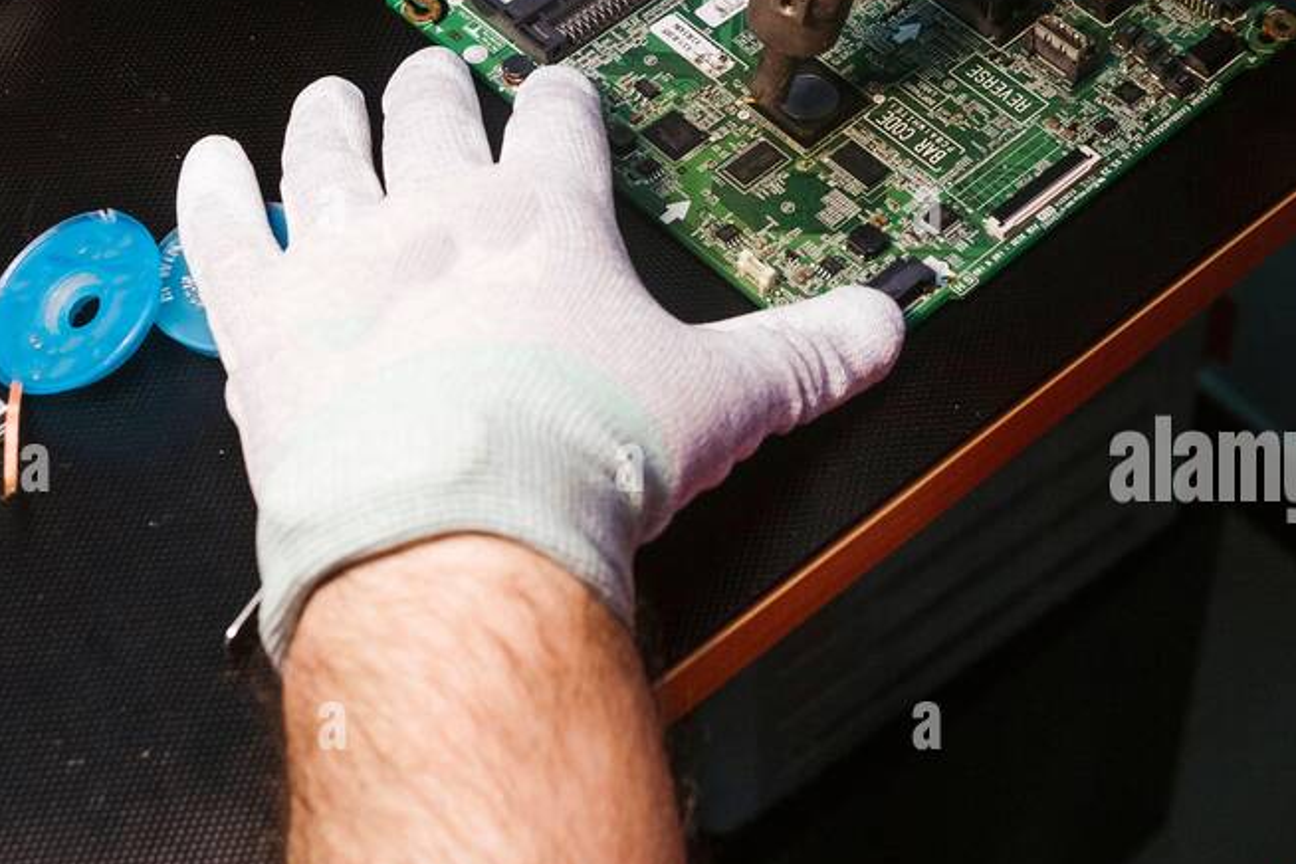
depth separation the white glove seen at (478, 341) to the point at (1172, 534): 364 mm
the blue solder wick spool seen at (76, 302)–the white glove seen at (478, 341) distance: 128 mm
depth at the point at (371, 179): 929 mm
the blue solder wick spool seen at (76, 302) camera depth: 937 mm
the point at (64, 541) camera distance: 897 mm
distance camera to the point at (609, 361): 871 mm
